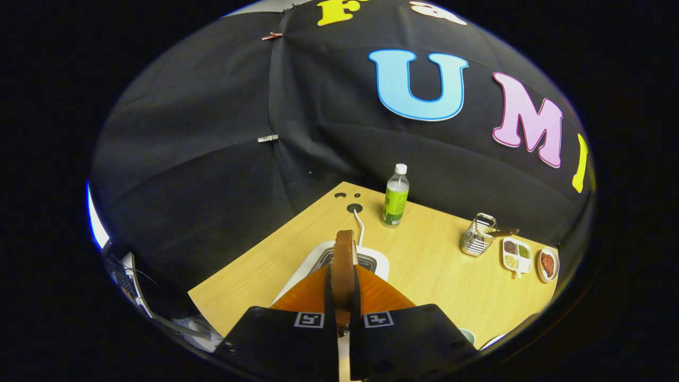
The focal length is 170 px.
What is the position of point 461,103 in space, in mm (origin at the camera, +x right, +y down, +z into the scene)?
(375, -347, 379)

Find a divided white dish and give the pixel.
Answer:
(516, 255)

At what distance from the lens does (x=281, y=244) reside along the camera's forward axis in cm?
47.5

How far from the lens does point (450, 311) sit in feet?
0.842

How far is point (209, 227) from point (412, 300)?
34.41 inches

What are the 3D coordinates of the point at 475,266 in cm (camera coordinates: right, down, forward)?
(37.6, 22.4, 35.7)

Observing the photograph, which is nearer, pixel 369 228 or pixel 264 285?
pixel 264 285

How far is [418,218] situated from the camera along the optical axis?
56.7 cm

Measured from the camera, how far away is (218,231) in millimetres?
689

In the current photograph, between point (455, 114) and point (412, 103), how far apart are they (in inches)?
5.97

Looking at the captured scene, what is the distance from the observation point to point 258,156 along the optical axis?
2.455ft

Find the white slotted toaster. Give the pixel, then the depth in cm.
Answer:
(380, 265), 23.2 cm

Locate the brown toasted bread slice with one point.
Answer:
[345, 265]

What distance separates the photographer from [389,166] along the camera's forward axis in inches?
26.41

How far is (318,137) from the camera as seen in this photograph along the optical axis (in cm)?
77.1

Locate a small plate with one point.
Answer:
[548,265]

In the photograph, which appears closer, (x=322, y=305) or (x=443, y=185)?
(x=322, y=305)

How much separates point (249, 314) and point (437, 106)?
0.661m

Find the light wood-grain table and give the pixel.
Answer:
(424, 265)

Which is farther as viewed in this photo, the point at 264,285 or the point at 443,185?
the point at 443,185

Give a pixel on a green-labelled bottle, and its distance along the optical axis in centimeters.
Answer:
(395,196), 47.4 centimeters

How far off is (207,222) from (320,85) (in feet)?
2.870

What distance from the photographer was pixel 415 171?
620mm
